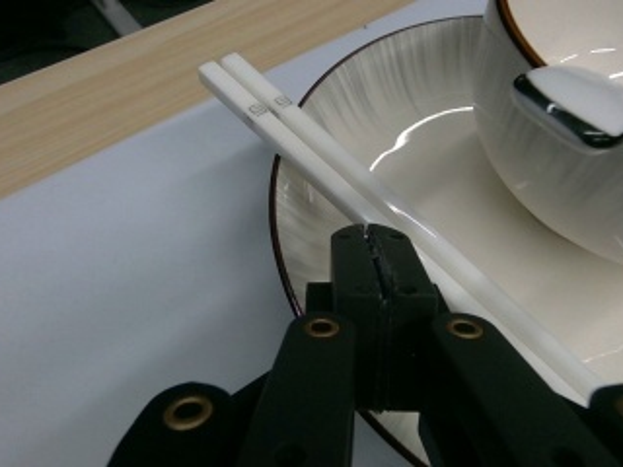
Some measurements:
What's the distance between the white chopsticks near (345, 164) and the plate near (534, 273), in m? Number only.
0.079
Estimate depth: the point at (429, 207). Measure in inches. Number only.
5.9
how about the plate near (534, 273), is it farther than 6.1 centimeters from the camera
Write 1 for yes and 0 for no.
1
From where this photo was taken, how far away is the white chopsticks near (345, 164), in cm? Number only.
10.7
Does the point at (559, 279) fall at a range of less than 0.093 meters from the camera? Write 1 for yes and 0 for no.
0
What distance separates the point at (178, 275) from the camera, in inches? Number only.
5.7
